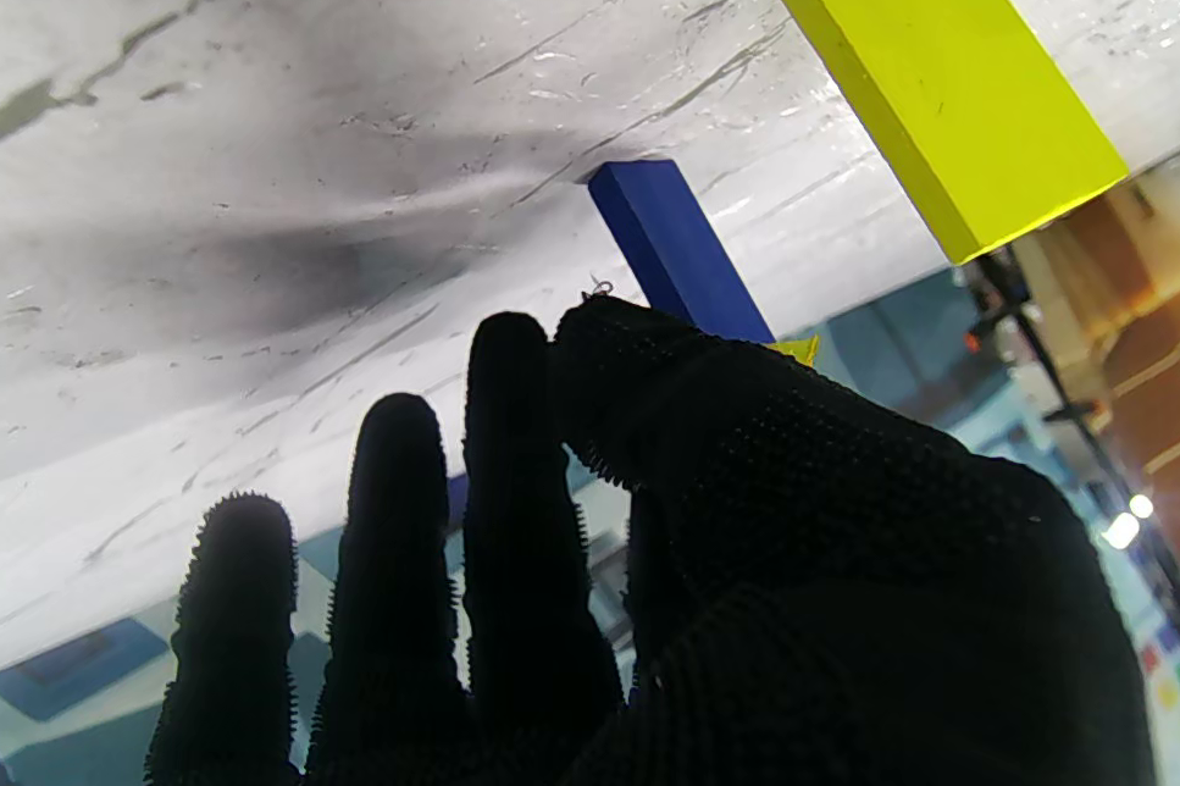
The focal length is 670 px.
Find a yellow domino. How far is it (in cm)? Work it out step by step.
Position in the image: (996, 148)
Edges: (867, 129), (1026, 27)
Size in the image = sqrt((1026 - 867)^2 + (129 - 27)^2) = 189 px
Real size ≈ 2.2 cm
Distance = focal length * real size / size in the image = 670 * 2.2 / 189 = 7.8 cm
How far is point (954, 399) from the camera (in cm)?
85.9
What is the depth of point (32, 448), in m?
0.109
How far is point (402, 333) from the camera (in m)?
0.136
